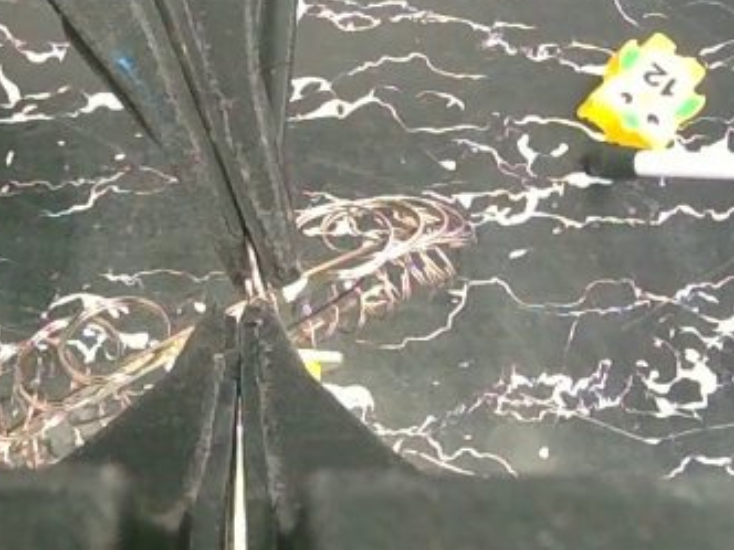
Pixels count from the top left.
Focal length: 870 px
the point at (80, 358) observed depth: 39.5 cm
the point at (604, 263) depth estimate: 48.8 cm
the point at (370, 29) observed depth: 48.4 cm
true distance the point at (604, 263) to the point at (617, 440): 9.3 cm
